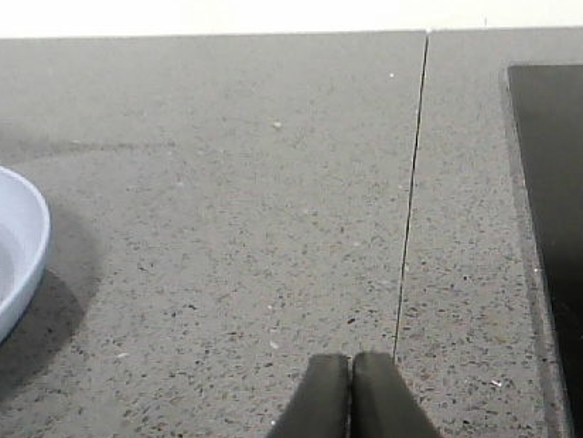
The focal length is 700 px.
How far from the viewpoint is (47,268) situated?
0.342 m

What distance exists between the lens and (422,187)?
1.214 feet

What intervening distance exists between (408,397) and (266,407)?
6.01 inches

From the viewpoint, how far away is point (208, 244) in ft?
1.129

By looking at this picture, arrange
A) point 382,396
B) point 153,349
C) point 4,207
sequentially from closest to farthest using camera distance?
point 382,396 → point 153,349 → point 4,207

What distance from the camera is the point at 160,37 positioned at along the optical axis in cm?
65.4

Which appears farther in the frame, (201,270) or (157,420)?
(201,270)

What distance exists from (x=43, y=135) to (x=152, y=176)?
0.112 meters

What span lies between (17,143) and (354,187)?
23.6cm

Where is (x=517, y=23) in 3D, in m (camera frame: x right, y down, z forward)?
(0.195, -0.169, 0.595)

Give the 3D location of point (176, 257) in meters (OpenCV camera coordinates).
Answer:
(-0.054, 0.018, 0.337)

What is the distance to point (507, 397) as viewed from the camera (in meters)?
0.235

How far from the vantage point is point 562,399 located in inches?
9.15

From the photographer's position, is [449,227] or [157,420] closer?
[157,420]

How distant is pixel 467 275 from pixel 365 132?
16.3cm

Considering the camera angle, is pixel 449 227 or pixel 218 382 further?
pixel 449 227

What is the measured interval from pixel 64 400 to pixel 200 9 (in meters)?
0.454

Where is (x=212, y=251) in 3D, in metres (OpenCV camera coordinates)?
(-0.037, 0.016, 0.339)

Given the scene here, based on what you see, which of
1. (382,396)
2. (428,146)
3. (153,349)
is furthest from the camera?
(428,146)

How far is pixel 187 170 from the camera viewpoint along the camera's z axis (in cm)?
41.7

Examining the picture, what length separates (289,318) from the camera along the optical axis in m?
0.287

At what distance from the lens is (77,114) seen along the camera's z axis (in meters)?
0.512

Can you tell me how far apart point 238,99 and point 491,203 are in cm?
22.3
